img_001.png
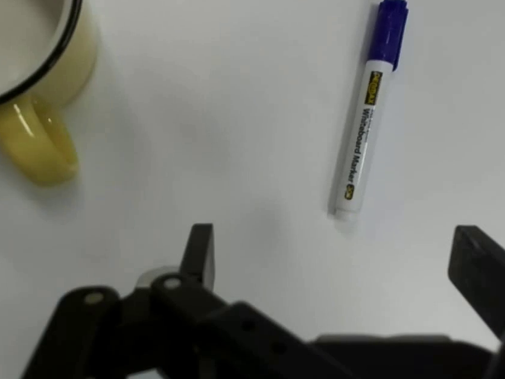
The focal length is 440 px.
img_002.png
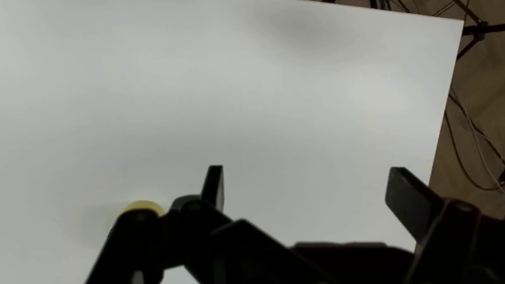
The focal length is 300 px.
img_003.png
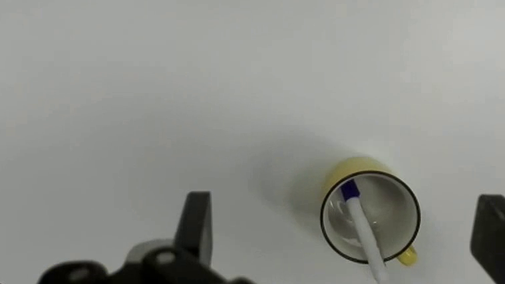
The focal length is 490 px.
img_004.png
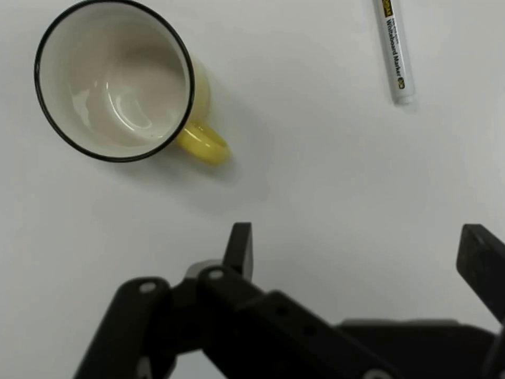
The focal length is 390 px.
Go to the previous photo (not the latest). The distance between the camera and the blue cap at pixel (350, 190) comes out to 51.3 cm.
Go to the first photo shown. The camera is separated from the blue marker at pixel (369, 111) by 25.5 cm.
